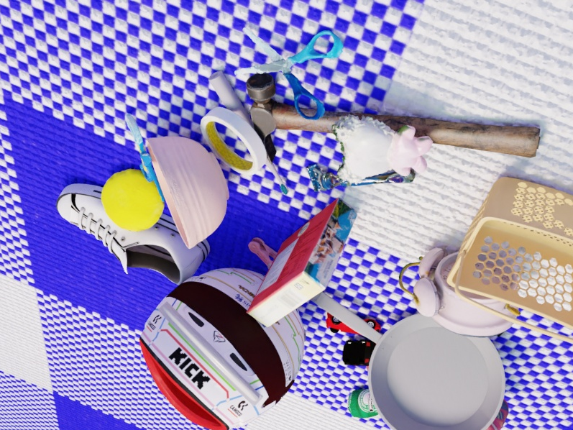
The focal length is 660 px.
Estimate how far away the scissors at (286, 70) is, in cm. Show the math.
Edges: (246, 28), (322, 116)
True size across the line of sight ≈ 12.8 cm
Size in the image = sqrt((322 - 246)^2 + (116 - 28)^2) = 116 px
Distance = focal length * true size / size in the image = 660 * 12.8 / 116 = 72.8 cm
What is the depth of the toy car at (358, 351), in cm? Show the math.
Edges: (342, 352), (372, 352)
True size across the line of sight ≈ 5.0 cm
Size in the image = 372 - 342 = 30 px
Distance = focal length * true size / size in the image = 660 * 5.0 / 30 = 110.0 cm
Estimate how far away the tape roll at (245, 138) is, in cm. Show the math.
Edges: (207, 112), (261, 169)
True size across the line of sight ≈ 9.8 cm
Size in the image = sqrt((261 - 207)^2 + (169 - 112)^2) = 79 px
Distance = focal length * true size / size in the image = 660 * 9.8 / 79 = 81.9 cm
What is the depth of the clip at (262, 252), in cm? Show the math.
Edges: (250, 240), (273, 262)
True size across the line of sight ≈ 4.7 cm
Size in the image = sqrt((273 - 250)^2 + (262 - 240)^2) = 32 px
Distance = focal length * true size / size in the image = 660 * 4.7 / 32 = 96.9 cm
